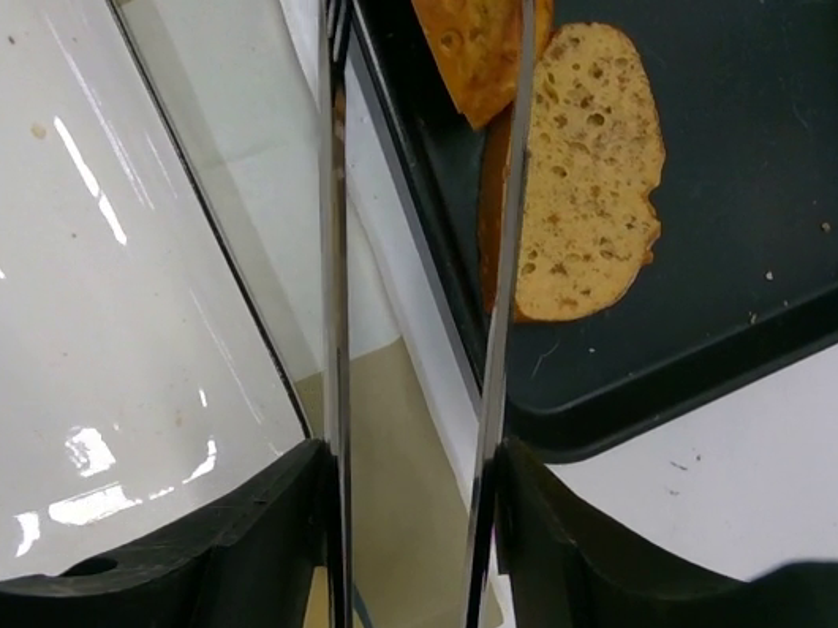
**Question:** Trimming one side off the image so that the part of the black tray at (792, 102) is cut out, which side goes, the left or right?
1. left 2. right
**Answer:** 2

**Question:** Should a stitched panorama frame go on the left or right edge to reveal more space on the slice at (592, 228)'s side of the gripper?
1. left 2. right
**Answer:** 2

